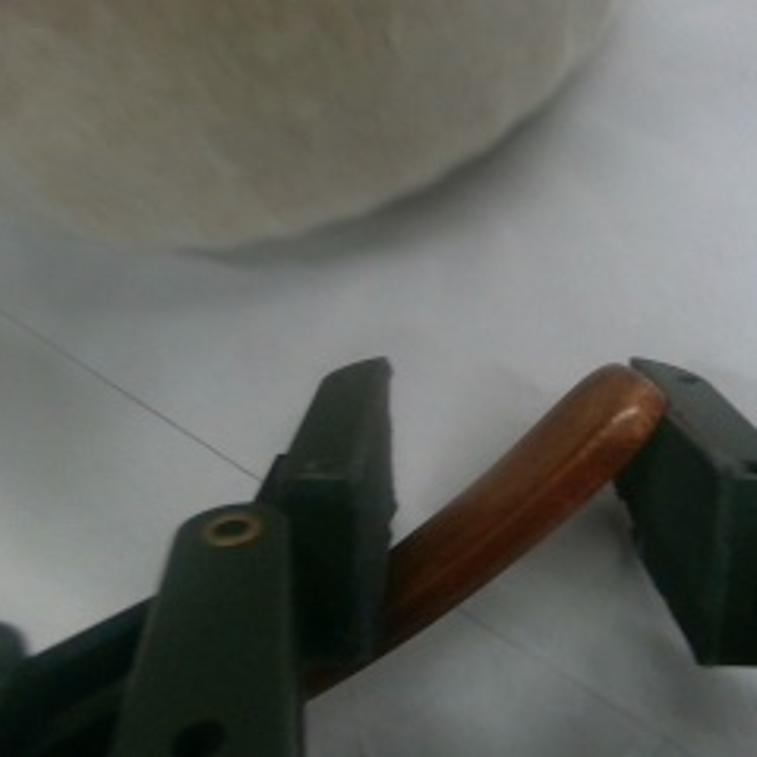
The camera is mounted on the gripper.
Say the depth of the handle. Measure in cm. 8.2 centimetres
Longest side of the handle — how long in cm? 4.3 centimetres
